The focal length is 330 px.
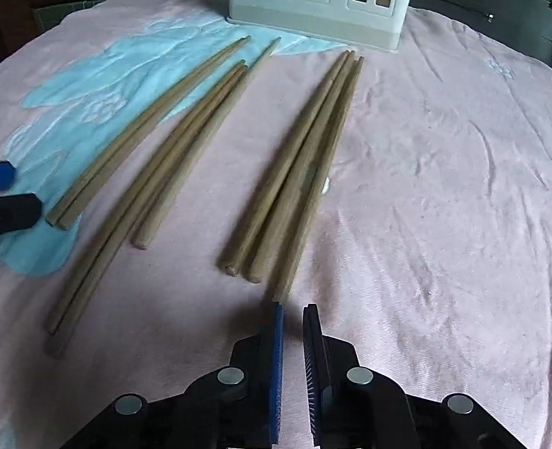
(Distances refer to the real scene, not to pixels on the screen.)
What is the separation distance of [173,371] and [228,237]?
0.218 feet

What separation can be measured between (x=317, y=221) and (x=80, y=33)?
417mm

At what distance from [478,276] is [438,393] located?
0.215 feet

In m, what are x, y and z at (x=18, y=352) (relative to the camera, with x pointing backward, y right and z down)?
(-0.113, -0.125, 0.060)

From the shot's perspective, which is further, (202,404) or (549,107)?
(549,107)

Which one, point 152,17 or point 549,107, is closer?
point 549,107

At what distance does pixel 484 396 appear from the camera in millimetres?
107

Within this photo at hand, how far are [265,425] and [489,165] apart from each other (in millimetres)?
217

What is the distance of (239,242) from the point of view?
14.9cm

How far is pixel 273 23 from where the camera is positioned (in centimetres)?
30.2

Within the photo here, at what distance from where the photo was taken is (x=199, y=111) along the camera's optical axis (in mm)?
206

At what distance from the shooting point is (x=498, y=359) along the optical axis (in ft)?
0.385

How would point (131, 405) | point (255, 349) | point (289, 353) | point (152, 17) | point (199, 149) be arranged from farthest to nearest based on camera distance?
1. point (152, 17)
2. point (199, 149)
3. point (289, 353)
4. point (255, 349)
5. point (131, 405)

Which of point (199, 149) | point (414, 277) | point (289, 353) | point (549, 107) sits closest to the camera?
point (289, 353)

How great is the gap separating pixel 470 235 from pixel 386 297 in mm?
67

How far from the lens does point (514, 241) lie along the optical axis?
156 mm

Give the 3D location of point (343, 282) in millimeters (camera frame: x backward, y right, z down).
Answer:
(-141, 30, 26)

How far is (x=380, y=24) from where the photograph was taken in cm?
26.5

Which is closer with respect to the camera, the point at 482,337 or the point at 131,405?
the point at 131,405

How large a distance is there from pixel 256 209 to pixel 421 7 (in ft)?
1.996

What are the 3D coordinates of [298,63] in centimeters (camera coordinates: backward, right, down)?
(-25.6, 1.8, -13.7)

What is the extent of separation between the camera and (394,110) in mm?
220

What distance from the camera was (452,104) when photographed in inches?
9.23
